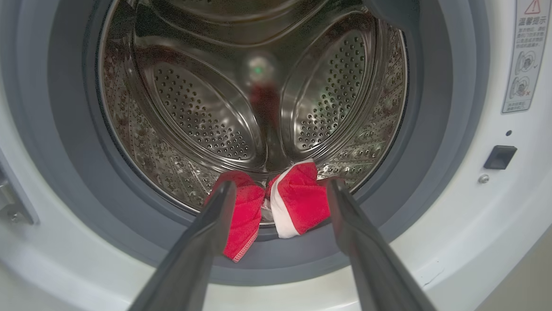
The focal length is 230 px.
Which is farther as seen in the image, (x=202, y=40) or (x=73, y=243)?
(x=202, y=40)

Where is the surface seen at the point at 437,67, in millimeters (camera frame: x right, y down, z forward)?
(115, -62, 159)

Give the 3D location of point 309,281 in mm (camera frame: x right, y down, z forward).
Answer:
(38, 143, 251)

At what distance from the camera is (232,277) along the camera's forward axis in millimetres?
239

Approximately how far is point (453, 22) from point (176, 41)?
465mm

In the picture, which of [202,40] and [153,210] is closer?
[153,210]

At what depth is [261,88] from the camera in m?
0.497

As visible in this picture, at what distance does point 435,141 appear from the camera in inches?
7.04

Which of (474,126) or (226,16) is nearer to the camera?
(474,126)

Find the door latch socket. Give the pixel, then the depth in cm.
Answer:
(499,156), 18.2 cm

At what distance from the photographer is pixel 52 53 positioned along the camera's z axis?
0.135 m

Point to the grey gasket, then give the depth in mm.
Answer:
(403, 220), 209 mm

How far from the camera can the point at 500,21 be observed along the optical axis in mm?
135

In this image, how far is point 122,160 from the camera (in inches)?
9.53

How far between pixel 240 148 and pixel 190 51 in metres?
0.231

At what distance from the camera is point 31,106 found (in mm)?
142

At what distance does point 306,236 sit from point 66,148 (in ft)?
0.775

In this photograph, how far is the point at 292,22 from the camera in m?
0.433

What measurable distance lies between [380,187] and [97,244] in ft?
0.913
